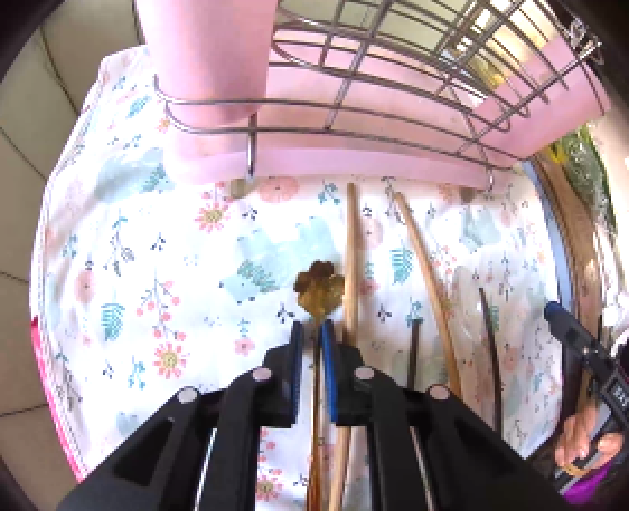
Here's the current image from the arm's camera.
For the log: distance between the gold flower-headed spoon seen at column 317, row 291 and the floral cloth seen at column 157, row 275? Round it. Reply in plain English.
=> About 0.09 m.
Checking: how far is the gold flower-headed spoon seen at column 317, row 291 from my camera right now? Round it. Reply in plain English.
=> Looks like 0.13 m.
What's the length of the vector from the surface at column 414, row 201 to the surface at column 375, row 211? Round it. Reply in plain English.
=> It comes to 0.04 m.
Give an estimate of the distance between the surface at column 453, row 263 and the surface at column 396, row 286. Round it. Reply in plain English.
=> Best guess: 0.05 m.
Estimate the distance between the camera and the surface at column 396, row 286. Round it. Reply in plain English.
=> About 0.14 m from the camera.
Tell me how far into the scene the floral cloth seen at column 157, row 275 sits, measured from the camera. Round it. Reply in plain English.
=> The camera is 0.11 m from the floral cloth seen at column 157, row 275.
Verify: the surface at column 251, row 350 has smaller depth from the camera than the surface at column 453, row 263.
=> yep
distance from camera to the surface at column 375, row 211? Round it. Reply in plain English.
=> Close to 0.15 m.
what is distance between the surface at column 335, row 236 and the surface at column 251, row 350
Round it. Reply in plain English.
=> They're about 0.08 m apart.
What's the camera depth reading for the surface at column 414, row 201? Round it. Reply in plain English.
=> About 0.16 m from the camera.
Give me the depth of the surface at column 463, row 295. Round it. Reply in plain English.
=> About 0.15 m.
